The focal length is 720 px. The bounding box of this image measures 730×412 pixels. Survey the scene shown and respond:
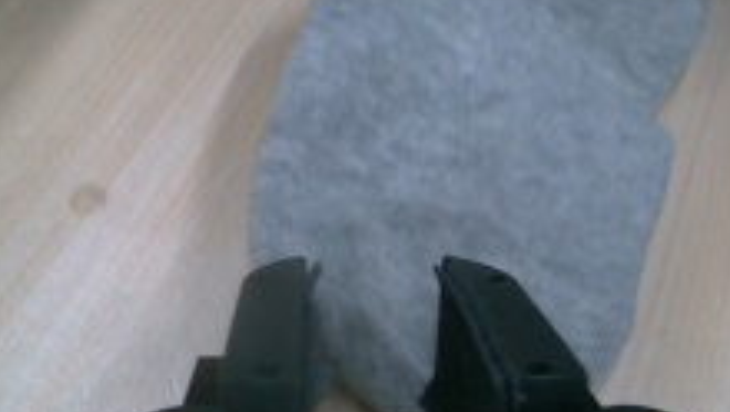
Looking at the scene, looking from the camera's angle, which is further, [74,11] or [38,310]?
[74,11]

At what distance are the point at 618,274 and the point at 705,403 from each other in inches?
1.20

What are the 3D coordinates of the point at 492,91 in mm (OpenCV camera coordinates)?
(22, -20, 133)

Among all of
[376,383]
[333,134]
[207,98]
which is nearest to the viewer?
[376,383]

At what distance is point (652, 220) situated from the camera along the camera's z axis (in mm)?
140

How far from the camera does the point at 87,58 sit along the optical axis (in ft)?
0.45

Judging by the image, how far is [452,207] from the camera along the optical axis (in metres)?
0.11

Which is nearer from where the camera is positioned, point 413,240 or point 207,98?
point 413,240

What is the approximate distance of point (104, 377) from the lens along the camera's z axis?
10.5 centimetres

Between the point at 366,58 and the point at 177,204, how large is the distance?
4.1 cm

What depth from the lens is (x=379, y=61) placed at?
0.13 meters

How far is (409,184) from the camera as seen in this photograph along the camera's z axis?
11.5cm

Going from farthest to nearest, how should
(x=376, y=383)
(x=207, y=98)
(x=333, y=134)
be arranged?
1. (x=207, y=98)
2. (x=333, y=134)
3. (x=376, y=383)

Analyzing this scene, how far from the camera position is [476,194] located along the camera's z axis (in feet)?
0.39

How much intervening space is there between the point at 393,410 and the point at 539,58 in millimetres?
79

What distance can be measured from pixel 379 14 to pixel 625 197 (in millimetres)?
55

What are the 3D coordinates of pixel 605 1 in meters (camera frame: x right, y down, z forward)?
(0.049, -0.042, 0.157)

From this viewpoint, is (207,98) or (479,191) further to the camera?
(207,98)

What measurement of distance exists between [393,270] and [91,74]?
2.85 inches

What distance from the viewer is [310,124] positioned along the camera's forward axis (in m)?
0.11

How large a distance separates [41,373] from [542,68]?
10.4cm

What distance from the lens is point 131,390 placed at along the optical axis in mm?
105

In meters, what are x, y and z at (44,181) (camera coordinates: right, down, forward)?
(-0.055, -0.004, 0.120)
